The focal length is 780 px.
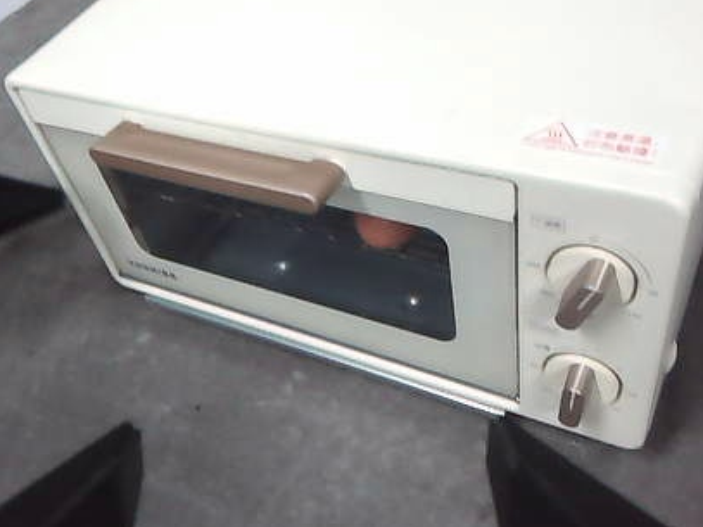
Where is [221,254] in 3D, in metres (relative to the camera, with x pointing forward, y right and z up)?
(0.556, -0.093, 0.006)

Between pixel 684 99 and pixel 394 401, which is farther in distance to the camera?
pixel 394 401

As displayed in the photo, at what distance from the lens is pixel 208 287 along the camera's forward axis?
1.663 feet

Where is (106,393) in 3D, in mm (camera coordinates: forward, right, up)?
(528, -168, -89)

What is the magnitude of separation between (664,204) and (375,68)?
5.97 inches

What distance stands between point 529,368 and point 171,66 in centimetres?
24.5

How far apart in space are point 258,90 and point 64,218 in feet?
1.15

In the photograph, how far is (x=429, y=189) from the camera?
341 millimetres

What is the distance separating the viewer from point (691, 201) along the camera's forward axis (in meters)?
0.29

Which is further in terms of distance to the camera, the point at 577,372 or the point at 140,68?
the point at 140,68

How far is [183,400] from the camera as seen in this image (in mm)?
513

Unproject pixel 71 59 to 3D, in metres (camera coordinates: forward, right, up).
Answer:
(0.433, -0.158, 0.115)

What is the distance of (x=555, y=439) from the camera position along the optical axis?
1.495 feet

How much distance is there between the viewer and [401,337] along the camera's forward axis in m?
0.44

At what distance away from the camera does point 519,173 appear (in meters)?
0.31

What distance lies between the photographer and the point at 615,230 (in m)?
0.31

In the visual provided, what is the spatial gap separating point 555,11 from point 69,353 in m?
0.40

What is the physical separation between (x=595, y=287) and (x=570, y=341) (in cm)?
6.2

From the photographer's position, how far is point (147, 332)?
56.0cm

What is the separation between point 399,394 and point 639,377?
16.3cm

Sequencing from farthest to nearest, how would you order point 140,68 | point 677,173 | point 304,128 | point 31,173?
1. point 31,173
2. point 140,68
3. point 304,128
4. point 677,173

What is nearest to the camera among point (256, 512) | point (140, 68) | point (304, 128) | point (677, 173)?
point (677, 173)
